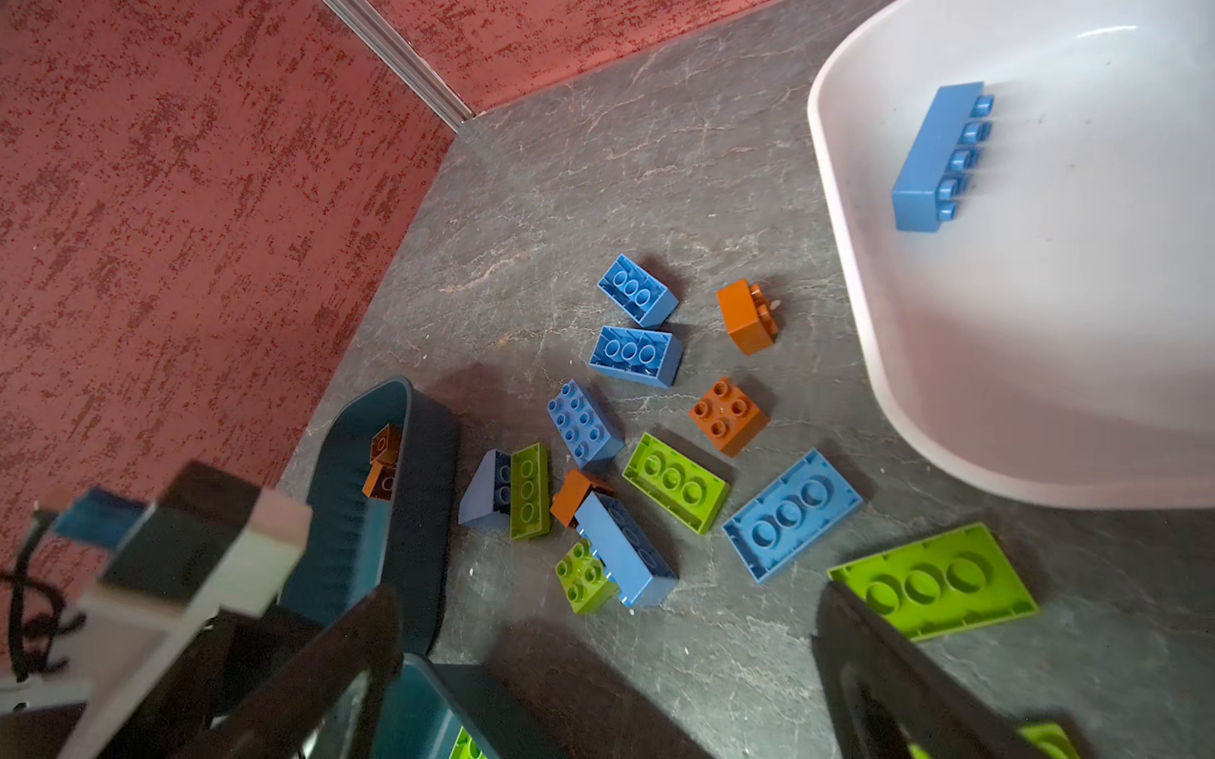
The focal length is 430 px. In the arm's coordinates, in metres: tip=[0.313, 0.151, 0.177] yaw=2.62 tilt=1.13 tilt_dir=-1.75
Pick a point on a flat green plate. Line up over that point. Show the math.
Flat green plate: at (934, 582)
Where the gripper would land: (790, 629)
Offset right in the image ≈ 0.064 m
Offset up in the image ≈ 0.014 m
Image right, in the arm's axes = (cos(yaw), sin(yaw)) = (cos(2.62), sin(2.62)) = (-0.867, 0.498)
Image up, in the arm's axes = (-sin(yaw), cos(yaw)) = (-0.498, -0.867)
Move = offset right × image right + offset up × image up = 0.064 × (-0.867, 0.498) + 0.014 × (-0.498, -0.867) = (-0.062, 0.020) m
Target = tip + move = (0.313, 0.151) + (-0.062, 0.020) = (0.251, 0.171) m
Length of the move = √((-0.062)² + 0.020²) = 0.065 m
Lined up before the move (within 0.02 m)? 0.065 ≥ 0.02, so no
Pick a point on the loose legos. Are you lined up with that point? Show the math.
Loose legos: at (584, 420)
Where the gripper would land: (790, 629)
Offset right in the image ≈ -0.110 m
Offset up in the image ≈ 0.127 m
Image right, in the arm's axes = (cos(yaw), sin(yaw)) = (cos(2.62), sin(2.62)) = (-0.867, 0.498)
Image up, in the arm's axes = (-sin(yaw), cos(yaw)) = (-0.498, -0.867)
Move = offset right × image right + offset up × image up = -0.110 × (-0.867, 0.498) + 0.127 × (-0.498, -0.867) = (0.032, -0.165) m
Target = tip + move = (0.313, 0.151) + (0.032, -0.165) = (0.345, -0.014) m
Length of the move = √(0.032² + (-0.165)²) = 0.168 m
Lined up (within 0.02 m)? 0.168 ≥ 0.02, so no
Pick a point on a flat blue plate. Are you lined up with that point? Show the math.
Flat blue plate: at (791, 517)
Where the gripper would land: (790, 629)
Offset right in the image ≈ 0.013 m
Offset up in the image ≈ 0.047 m
Image right, in the arm's axes = (cos(yaw), sin(yaw)) = (cos(2.62), sin(2.62)) = (-0.867, 0.498)
Image up, in the arm's axes = (-sin(yaw), cos(yaw)) = (-0.498, -0.867)
Move = offset right × image right + offset up × image up = 0.013 × (-0.867, 0.498) + 0.047 × (-0.498, -0.867) = (-0.035, -0.034) m
Target = tip + move = (0.313, 0.151) + (-0.035, -0.034) = (0.278, 0.117) m
Length of the move = √((-0.035)² + (-0.034)²) = 0.049 m
Lined up (within 0.02 m)? 0.049 ≥ 0.02, so no
